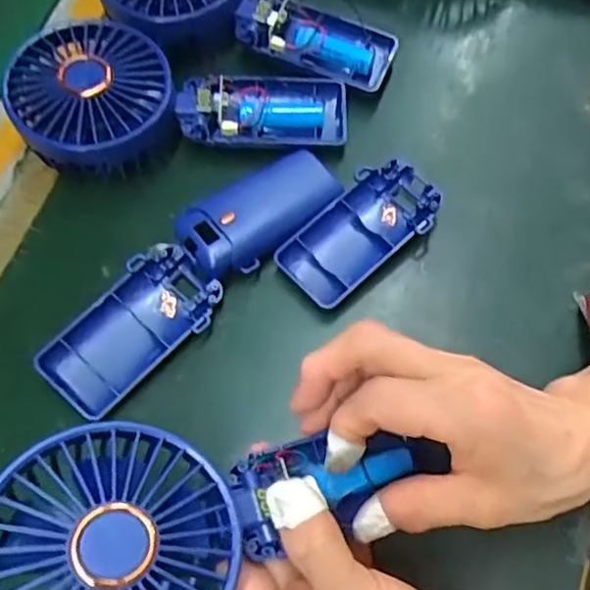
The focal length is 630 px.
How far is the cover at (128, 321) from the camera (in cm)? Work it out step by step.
Endpoints: (192, 263), (62, 397)
Actual span ≈ 9.6 cm
Span in the image = sqrt((192 - 62)^2 + (397 - 263)^2) = 187 px
Depth = focal length * actual span / span in the image = 630 * 9.6 / 187 = 32.3 cm
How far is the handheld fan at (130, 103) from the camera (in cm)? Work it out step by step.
Endpoints: (7, 113), (343, 89)
Actual span ≈ 19.4 cm
Span in the image = sqrt((343 - 7)^2 + (113 - 89)^2) = 337 px
Depth = focal length * actual span / span in the image = 630 * 19.4 / 337 = 36.3 cm
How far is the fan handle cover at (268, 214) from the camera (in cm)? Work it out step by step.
Endpoints: (193, 262), (328, 170)
Actual span ≈ 8.9 cm
Span in the image = sqrt((328 - 193)^2 + (262 - 170)^2) = 163 px
Depth = focal length * actual span / span in the image = 630 * 8.9 / 163 = 34.4 cm
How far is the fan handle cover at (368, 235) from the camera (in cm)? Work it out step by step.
Endpoints: (301, 290), (420, 176)
Actual span ≈ 9.1 cm
Span in the image = sqrt((420 - 301)^2 + (290 - 176)^2) = 165 px
Depth = focal length * actual span / span in the image = 630 * 9.1 / 165 = 34.7 cm
